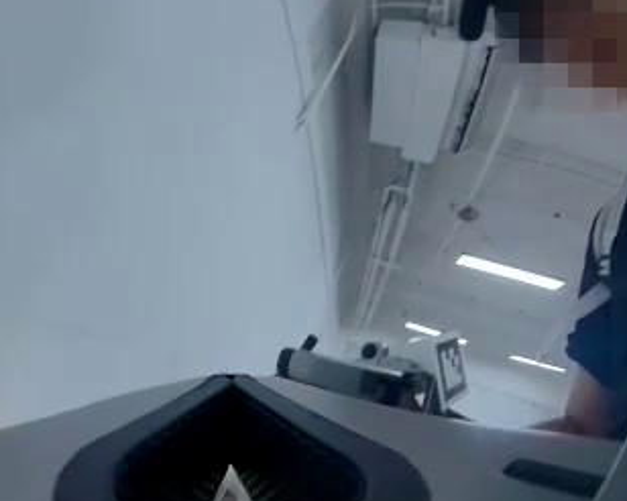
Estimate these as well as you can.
[request] Which object, the spot at (426,280) or the spot at (11,267), has more distance to the camera?
[reply] the spot at (426,280)
[request] Compare the spot at (3,267) with the spot at (377,17): which one is closer to the camera?
[reply] the spot at (3,267)
[request] How far apart are the spot at (149,361) and the spot at (3,267) in real space, point to point?
[reply] approx. 52.4 cm
